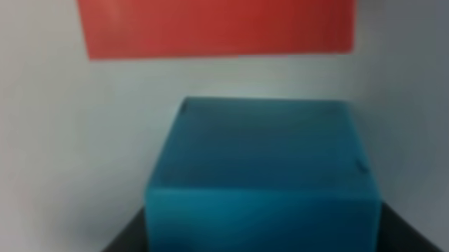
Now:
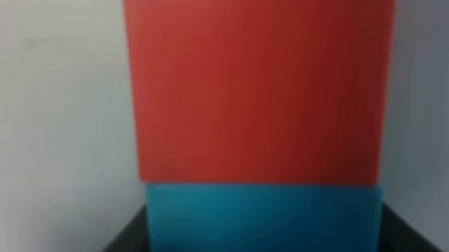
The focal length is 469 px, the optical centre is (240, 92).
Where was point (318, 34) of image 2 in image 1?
out of view
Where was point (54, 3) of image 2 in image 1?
out of view
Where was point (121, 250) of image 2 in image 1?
on the gripper
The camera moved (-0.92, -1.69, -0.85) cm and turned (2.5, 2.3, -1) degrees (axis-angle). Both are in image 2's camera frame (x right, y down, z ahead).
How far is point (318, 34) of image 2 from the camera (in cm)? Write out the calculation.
In image 1: out of view, so can't triangulate
Estimated depth ≈ 7.3 cm
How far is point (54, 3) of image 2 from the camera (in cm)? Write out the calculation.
In image 1: out of view, so can't triangulate
Estimated depth ≈ 10.4 cm
